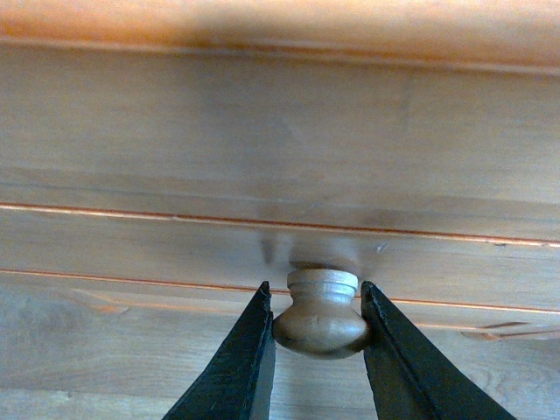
Input: I need the width of the round knob. (in cm)
Output: 1.9
